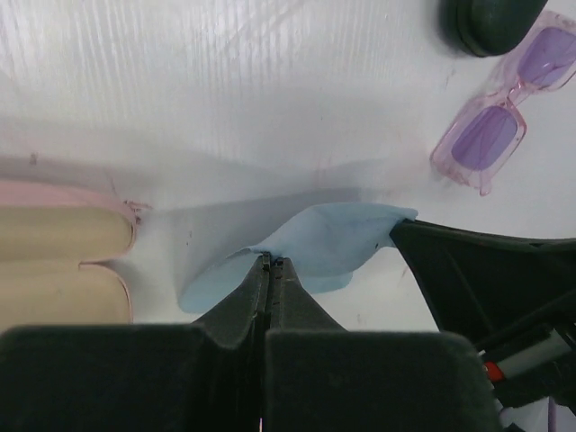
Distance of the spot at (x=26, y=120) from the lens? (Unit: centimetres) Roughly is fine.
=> 16 cm
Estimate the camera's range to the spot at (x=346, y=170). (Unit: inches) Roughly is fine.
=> 10 in
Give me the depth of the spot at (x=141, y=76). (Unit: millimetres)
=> 169 mm
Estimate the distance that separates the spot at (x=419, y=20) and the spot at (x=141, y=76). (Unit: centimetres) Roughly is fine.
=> 17 cm
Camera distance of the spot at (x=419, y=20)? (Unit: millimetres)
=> 223 mm
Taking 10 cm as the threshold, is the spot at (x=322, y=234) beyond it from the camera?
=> yes
